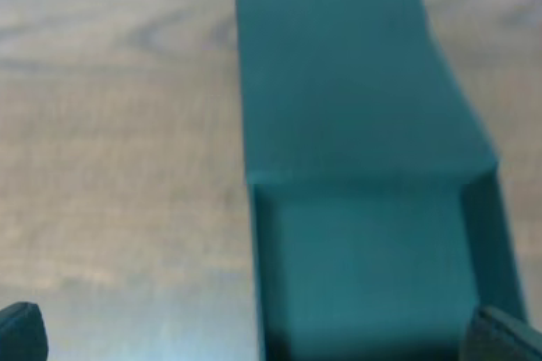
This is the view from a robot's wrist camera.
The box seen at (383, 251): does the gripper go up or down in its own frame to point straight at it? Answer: down
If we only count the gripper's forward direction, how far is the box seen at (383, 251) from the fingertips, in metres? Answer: roughly 0.268 m
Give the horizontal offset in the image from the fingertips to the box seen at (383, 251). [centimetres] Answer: right by 12.3 cm
